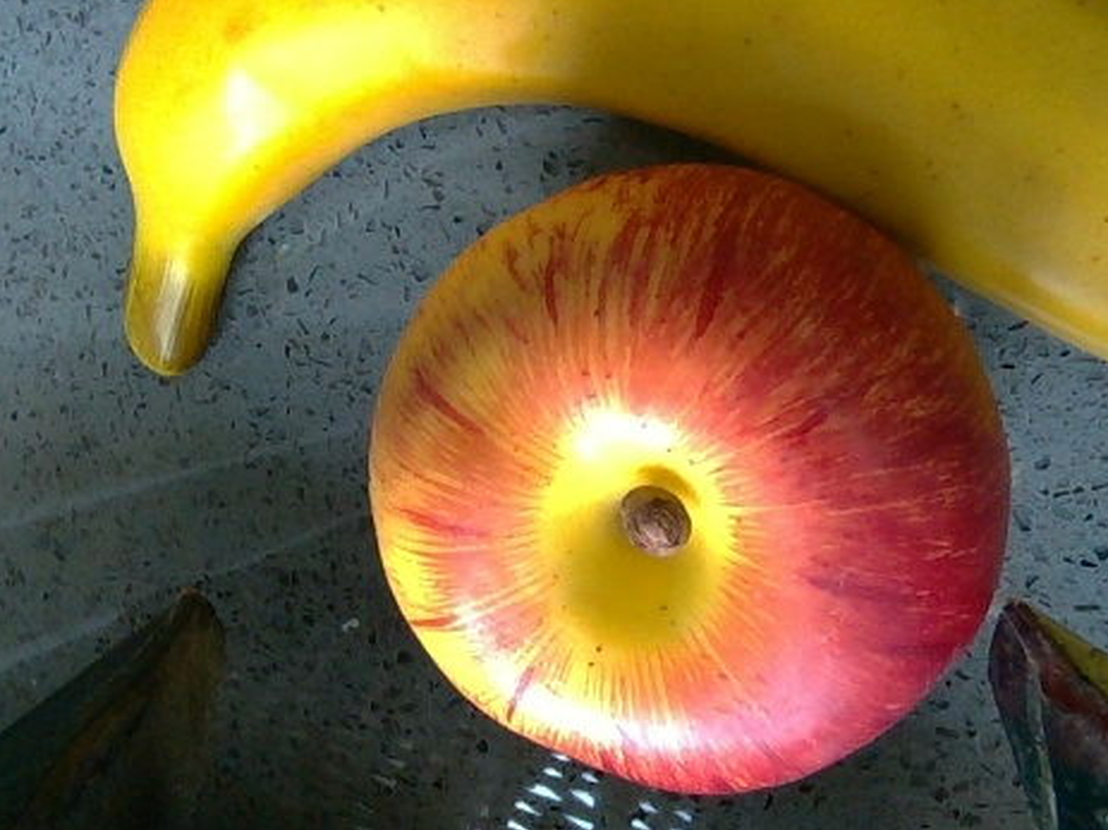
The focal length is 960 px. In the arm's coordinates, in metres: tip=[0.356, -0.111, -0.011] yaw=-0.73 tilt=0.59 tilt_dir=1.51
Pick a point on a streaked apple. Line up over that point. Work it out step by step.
Streaked apple: at (688, 481)
Going straight down, the gripper lands at: (600, 626)
Error right in the picture ≈ 0.009 m
Error up in the picture ≈ 0.016 m
Picture right, in the arm's axes = (cos(yaw), sin(yaw)) = (cos(-0.73), sin(-0.73)) = (0.745, -0.667)
Picture up, in the arm's axes = (-sin(yaw), cos(yaw)) = (0.667, 0.745)
Move = error right × picture right + error up × picture up = 0.009 × (0.745, -0.667) + 0.016 × (0.667, 0.745) = (0.017, 0.006) m
New position = tip + move = (0.356, -0.111) + (0.017, 0.006) = (0.373, -0.105) m
Distance to move = √(0.017² + 0.006²) = 0.018 m
Already lined up (within 0.02 m)? 0.018 < 0.02, so yes
